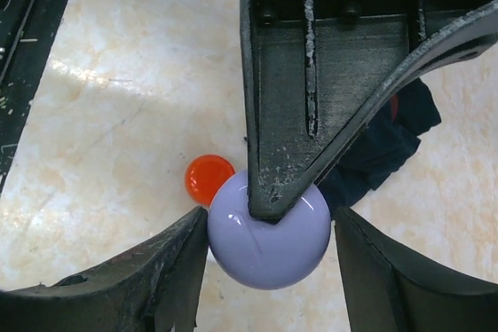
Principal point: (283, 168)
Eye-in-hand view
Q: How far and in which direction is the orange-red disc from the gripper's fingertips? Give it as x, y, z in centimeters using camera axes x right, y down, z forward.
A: (-6.7, -1.5, 17.6)
